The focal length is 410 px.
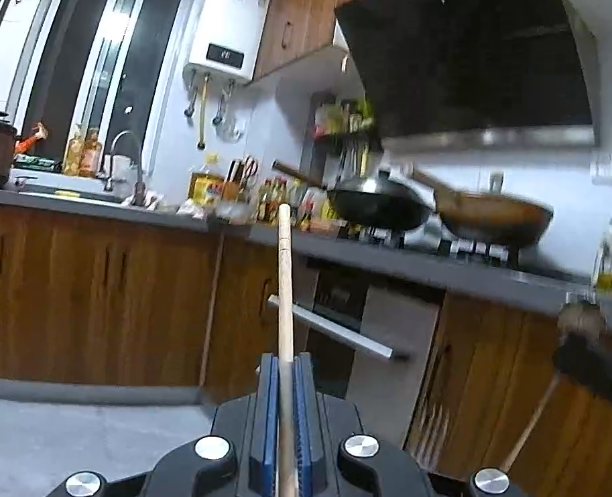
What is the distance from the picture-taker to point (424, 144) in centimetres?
147.2

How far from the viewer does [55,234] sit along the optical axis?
125.1cm

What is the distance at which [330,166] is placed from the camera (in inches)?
78.07

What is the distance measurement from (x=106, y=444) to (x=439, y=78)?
5.449ft

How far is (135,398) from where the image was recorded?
1.469m

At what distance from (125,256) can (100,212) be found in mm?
188

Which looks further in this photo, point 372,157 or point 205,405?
point 372,157

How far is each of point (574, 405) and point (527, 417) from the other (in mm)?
83

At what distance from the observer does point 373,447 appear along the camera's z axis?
78 millimetres

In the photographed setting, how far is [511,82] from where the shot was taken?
1.048 metres

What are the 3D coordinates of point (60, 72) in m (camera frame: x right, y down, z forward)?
(-1.251, -0.933, 1.728)

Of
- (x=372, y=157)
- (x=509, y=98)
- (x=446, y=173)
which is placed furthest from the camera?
(x=372, y=157)

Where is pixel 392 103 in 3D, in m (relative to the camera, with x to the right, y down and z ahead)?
(0.331, -0.550, 1.480)

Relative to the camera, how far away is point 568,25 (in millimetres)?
790

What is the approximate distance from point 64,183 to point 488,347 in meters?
1.849

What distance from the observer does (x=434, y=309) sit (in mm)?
722

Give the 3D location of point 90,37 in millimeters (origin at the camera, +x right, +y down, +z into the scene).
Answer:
(-1126, -1144, 1778)

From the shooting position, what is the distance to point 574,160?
100.4 cm

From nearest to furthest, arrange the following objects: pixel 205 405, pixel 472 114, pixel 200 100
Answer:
1. pixel 472 114
2. pixel 205 405
3. pixel 200 100

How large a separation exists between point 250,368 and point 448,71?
3.819 ft

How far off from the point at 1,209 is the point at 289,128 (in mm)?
1401

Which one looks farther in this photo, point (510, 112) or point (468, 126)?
point (468, 126)
